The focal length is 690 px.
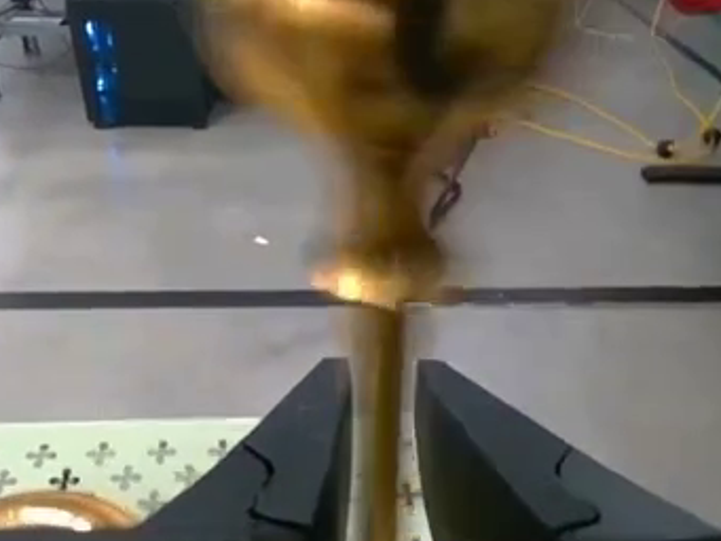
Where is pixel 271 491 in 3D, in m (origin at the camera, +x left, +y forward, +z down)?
(0.008, 0.065, 0.021)

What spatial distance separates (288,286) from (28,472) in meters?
1.70

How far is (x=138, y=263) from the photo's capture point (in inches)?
75.40

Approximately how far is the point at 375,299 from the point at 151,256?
6.412ft

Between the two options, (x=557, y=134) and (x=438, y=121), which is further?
(x=557, y=134)

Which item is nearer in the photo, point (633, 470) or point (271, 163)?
point (633, 470)

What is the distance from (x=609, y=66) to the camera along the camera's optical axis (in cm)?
342.7

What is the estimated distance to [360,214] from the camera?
0.09 meters

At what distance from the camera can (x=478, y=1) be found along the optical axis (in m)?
0.08

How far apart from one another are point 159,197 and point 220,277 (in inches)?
19.71

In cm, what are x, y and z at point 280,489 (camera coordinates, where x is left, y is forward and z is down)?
(0.8, 6.5, 2.1)

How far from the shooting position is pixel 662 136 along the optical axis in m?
2.77

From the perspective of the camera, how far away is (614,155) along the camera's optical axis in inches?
102.93

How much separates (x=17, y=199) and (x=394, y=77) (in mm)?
2361

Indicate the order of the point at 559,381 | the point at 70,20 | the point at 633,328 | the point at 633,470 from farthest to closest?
1. the point at 70,20
2. the point at 633,328
3. the point at 559,381
4. the point at 633,470

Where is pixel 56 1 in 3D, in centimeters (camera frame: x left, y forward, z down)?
(129.1, 283.8, -114.3)

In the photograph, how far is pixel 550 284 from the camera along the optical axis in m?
1.94

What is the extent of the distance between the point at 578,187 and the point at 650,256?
42.2 centimetres

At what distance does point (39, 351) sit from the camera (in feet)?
5.28

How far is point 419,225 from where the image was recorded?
0.09m

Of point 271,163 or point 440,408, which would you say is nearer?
point 440,408

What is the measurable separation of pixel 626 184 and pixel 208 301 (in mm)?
1514

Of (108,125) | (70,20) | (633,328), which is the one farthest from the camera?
(108,125)
